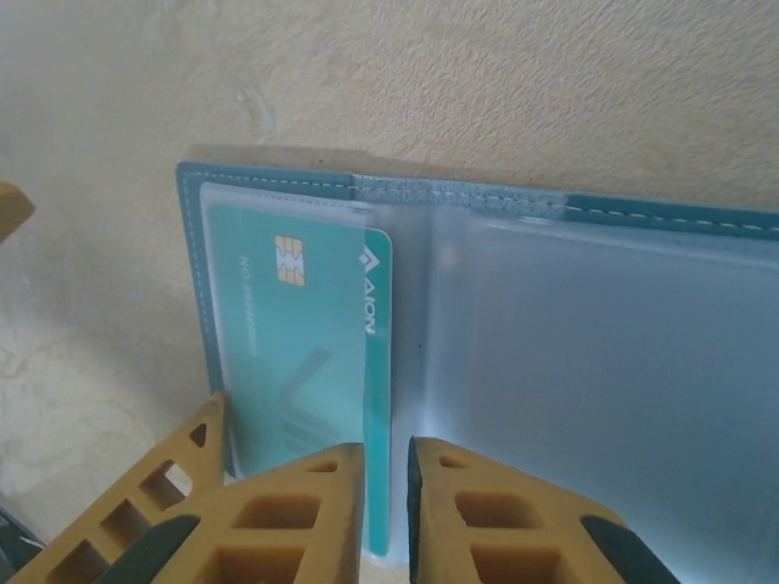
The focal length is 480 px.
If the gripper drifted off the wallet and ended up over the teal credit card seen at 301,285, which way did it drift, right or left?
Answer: Left.
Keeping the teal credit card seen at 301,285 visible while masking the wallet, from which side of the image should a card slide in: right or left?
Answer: Right.
